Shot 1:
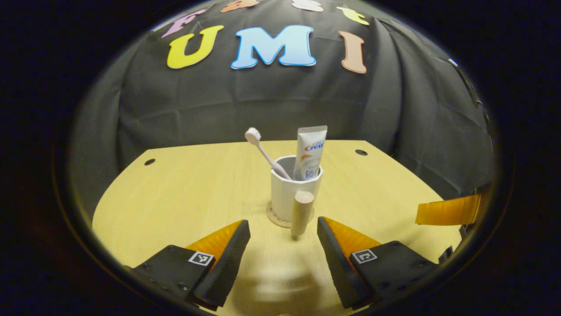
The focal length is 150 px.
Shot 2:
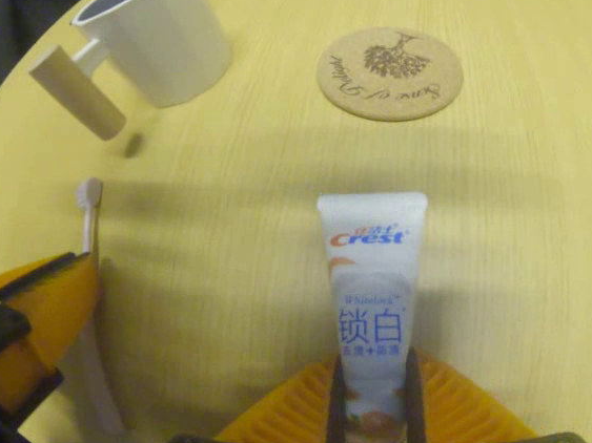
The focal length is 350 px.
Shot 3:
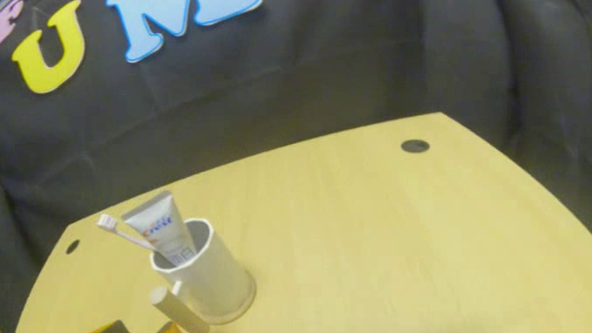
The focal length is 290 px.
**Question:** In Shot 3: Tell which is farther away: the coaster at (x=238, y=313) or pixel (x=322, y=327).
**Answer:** The coaster at (x=238, y=313).

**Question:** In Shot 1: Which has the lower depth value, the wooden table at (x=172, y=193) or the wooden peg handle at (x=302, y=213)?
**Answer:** The wooden peg handle.

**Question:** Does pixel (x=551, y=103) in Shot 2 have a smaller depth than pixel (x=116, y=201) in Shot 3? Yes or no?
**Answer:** Yes.

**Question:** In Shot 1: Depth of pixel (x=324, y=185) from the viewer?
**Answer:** ~0.331 m.

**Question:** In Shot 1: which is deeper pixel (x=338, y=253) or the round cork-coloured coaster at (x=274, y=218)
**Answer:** The round cork-coloured coaster at (x=274, y=218).

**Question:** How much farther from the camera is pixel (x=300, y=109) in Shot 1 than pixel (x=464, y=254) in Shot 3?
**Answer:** 0.377 m.

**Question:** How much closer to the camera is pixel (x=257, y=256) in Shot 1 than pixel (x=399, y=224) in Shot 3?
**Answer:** 0.145 m.

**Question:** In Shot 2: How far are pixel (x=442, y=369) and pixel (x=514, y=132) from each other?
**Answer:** ~0.134 m.

